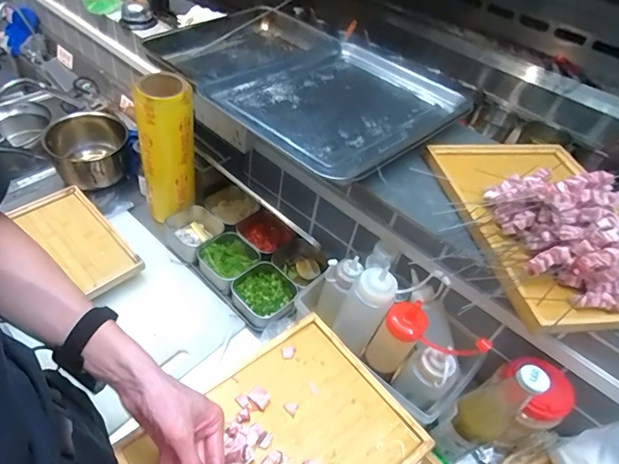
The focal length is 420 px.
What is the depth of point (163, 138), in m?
0.819
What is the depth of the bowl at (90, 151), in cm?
100.1
